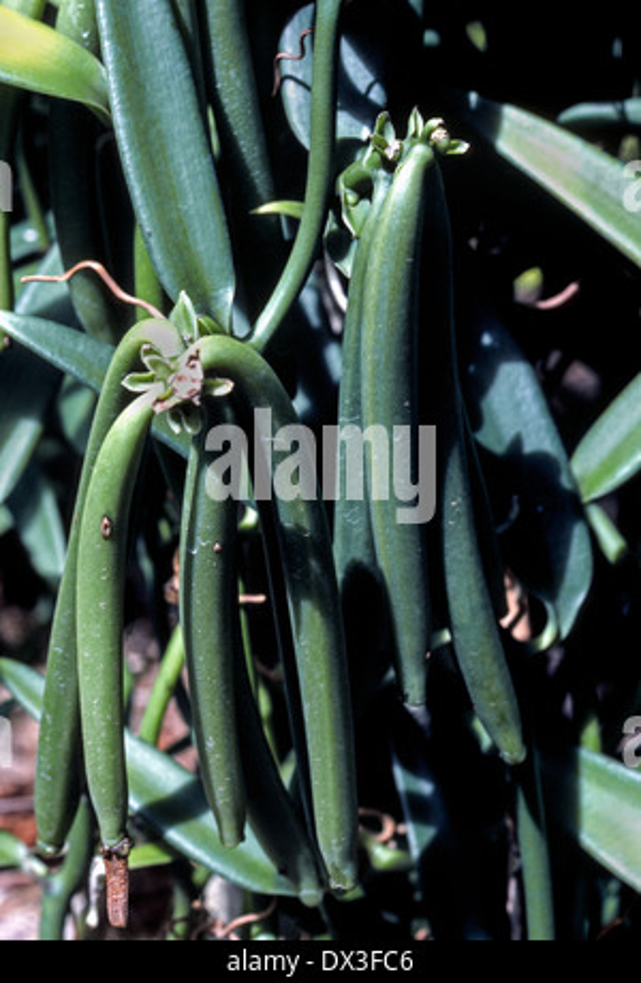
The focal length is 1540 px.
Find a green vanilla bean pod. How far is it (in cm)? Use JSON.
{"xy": [464, 511], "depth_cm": 40.2}
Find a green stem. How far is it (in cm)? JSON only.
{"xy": [535, 853], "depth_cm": 45.4}
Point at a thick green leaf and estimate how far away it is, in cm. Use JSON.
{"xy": [530, 469], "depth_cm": 45.5}
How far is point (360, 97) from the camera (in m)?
0.431
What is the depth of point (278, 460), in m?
0.367
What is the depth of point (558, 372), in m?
0.492
